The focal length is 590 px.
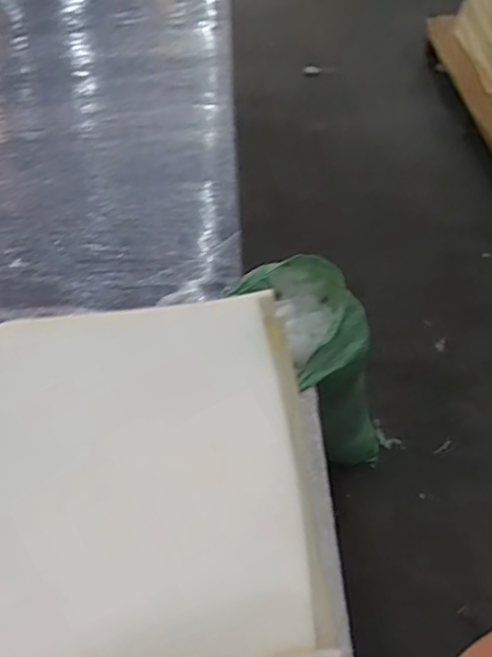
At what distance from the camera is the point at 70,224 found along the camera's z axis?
1122mm

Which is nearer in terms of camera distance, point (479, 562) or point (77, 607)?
point (77, 607)

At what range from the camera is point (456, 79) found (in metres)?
2.511

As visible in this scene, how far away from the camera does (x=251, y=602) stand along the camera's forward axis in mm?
618

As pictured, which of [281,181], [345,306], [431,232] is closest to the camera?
[345,306]

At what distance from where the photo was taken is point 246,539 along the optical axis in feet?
2.173

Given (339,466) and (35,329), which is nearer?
(35,329)

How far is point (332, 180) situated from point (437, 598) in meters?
1.562

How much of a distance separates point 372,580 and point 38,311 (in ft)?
3.324

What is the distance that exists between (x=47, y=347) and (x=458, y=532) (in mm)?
1173

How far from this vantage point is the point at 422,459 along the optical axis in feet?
5.052

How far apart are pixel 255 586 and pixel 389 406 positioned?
3.325 ft

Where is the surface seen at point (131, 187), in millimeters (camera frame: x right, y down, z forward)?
(-231, -279, 1193)

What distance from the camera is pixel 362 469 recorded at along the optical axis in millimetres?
1527

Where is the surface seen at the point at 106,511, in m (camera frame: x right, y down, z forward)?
(-0.171, 0.226, 0.694)

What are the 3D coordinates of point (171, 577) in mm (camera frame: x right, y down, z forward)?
(-86, 289, 655)

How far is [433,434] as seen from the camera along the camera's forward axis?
1.554 meters

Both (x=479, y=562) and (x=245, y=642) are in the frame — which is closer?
(x=245, y=642)

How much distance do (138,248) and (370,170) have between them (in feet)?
4.805

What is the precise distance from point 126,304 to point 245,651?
61.8 centimetres

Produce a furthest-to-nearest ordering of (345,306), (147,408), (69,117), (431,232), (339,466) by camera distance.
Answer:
(431,232)
(339,466)
(69,117)
(345,306)
(147,408)

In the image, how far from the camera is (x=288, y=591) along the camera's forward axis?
609 mm

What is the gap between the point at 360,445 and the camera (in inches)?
60.84
